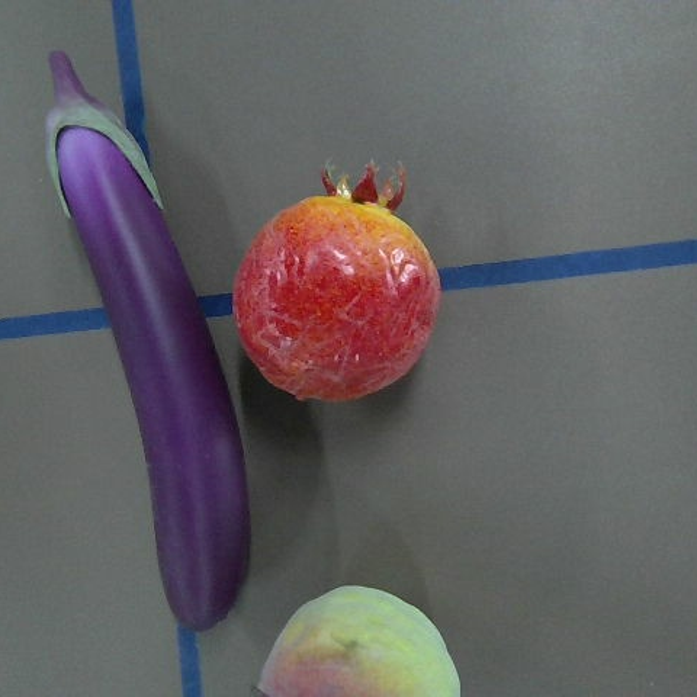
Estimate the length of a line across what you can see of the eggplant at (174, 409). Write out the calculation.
True size: about 23.1 cm
Edges: (89, 97), (229, 610)
Apparent size = sqrt((229 - 89)^2 + (610 - 97)^2) = 532 px
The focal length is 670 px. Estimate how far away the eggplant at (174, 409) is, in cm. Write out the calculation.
Depth = focal length * true size / apparent size = 670 * 23.1 / 532 = 29.1 cm
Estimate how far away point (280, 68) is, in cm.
30.1
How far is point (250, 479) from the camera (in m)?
0.309
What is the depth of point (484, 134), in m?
0.288
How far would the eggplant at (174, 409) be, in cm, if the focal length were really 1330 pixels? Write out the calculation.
Depth = focal length * true size / apparent size = 1330 * 23.1 / 532 = 57.8 cm
